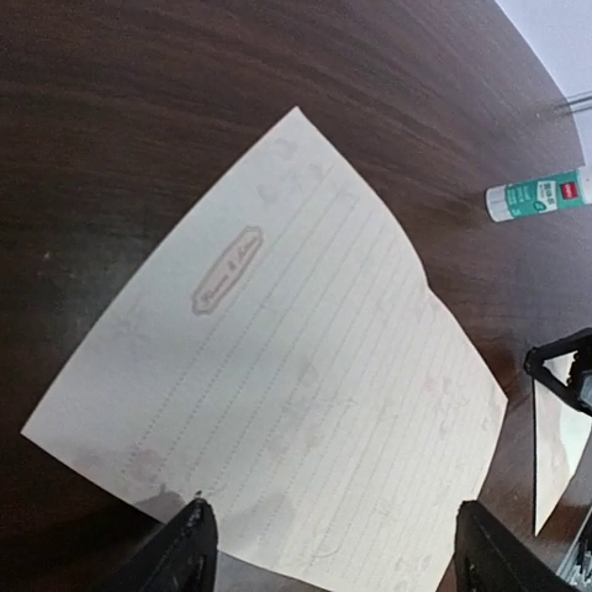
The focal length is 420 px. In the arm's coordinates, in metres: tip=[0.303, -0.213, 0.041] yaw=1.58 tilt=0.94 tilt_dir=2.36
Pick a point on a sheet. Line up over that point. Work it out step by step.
Sheet: pixel (278, 369)
Where the gripper would land: (256, 494)
Gap right in the picture: about 0.007 m
Gap up in the picture: about 0.040 m
Picture right, in the arm's axes = (cos(yaw), sin(yaw)) = (cos(1.58), sin(1.58)) = (-0.009, 1.000)
Picture up, in the arm's axes = (-sin(yaw), cos(yaw)) = (-1.000, -0.009)
Move = gap right * picture right + gap up * picture up = 0.007 * (-0.009, 1.000) + 0.040 * (-1.000, -0.009) = (-0.040, 0.007) m
Target = tip + move = (0.303, -0.213) + (-0.040, 0.007) = (0.263, -0.206) m
Distance to move = sqrt((-0.040)^2 + 0.007^2) = 0.041 m
Lined up before moving (within 0.02 m)? 0.041 >= 0.02, so no
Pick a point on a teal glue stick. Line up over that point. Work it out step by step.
Teal glue stick: pixel (585, 185)
Where the gripper would land: (256, 494)
Gap right in the picture: about 0.174 m
Gap up in the picture: about 0.147 m
Picture right, in the arm's axes = (cos(yaw), sin(yaw)) = (cos(1.58), sin(1.58)) = (-0.009, 1.000)
Picture up, in the arm's axes = (-sin(yaw), cos(yaw)) = (-1.000, -0.009)
Move = gap right * picture right + gap up * picture up = 0.174 * (-0.009, 1.000) + 0.147 * (-1.000, -0.009) = (-0.149, 0.173) m
Target = tip + move = (0.303, -0.213) + (-0.149, 0.173) = (0.154, -0.040) m
Distance to move = sqrt((-0.149)^2 + 0.173^2) = 0.228 m
Lined up before moving (within 0.02 m)? 0.228 >= 0.02, so no
